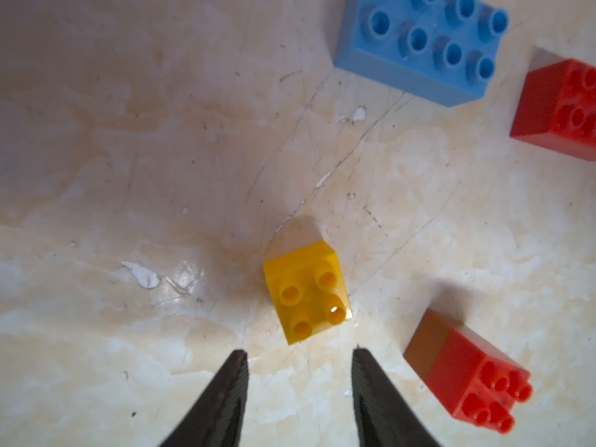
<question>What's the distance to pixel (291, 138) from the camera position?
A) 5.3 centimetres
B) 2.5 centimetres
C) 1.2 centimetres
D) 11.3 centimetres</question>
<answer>D)</answer>
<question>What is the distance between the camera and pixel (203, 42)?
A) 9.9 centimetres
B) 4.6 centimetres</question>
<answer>A)</answer>
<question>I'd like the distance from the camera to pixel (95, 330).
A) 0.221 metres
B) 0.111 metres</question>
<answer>B)</answer>
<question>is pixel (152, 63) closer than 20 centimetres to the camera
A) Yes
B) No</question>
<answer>A)</answer>
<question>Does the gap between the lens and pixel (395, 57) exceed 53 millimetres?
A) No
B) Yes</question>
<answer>B)</answer>
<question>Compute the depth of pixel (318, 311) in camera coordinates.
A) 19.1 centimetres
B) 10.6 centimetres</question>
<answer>B)</answer>
